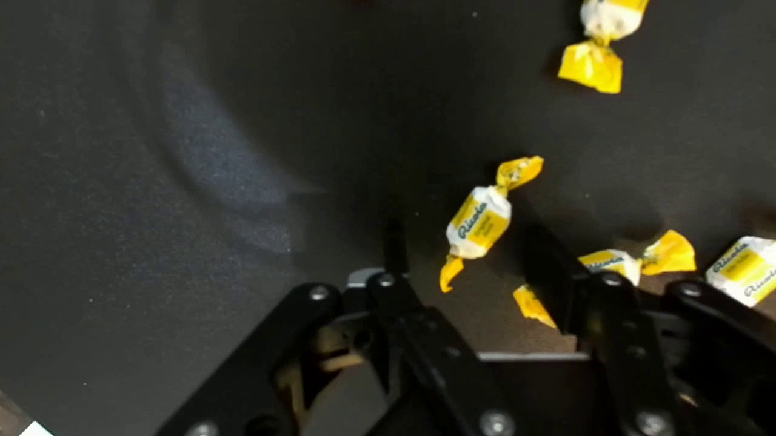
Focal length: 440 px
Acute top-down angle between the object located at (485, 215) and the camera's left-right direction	57 deg
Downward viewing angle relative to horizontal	71 deg
